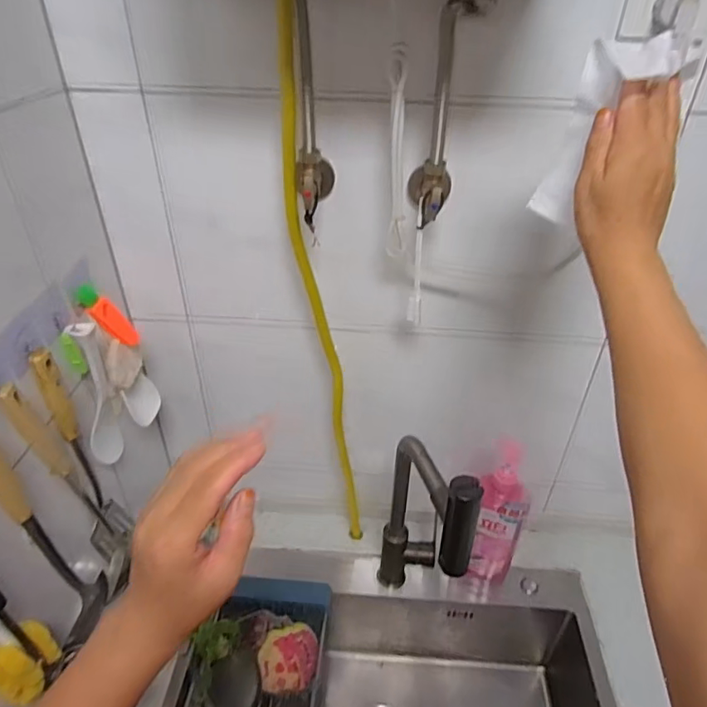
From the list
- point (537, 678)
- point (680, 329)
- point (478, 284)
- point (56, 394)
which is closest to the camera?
point (680, 329)

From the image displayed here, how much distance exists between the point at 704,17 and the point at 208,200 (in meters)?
0.577

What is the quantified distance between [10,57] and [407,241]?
43.8 cm

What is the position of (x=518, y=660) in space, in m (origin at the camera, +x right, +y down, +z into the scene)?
(0.295, 0.550, 0.919)

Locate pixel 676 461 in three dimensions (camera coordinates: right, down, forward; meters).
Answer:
(0.188, 0.064, 0.303)

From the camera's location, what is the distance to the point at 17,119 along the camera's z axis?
54.2cm

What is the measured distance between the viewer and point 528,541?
0.991 m

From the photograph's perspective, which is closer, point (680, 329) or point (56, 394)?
point (680, 329)

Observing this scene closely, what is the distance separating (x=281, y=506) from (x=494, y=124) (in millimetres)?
708

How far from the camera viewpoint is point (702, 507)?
280 mm

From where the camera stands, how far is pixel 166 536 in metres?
0.293

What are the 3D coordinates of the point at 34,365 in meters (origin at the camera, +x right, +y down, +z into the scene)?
(-0.334, 0.014, 0.558)

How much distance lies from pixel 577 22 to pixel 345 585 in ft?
2.923

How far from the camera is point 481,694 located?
0.900m

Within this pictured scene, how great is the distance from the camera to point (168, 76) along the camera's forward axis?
0.614 m

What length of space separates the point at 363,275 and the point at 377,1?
0.309m

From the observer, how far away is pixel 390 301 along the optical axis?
2.441 ft

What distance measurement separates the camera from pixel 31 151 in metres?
0.564

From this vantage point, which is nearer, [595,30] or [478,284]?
[595,30]

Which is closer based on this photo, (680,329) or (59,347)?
(680,329)

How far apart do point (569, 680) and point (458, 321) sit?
674 millimetres

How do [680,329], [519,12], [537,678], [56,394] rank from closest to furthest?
1. [680,329]
2. [519,12]
3. [56,394]
4. [537,678]

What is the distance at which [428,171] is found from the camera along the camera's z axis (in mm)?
590
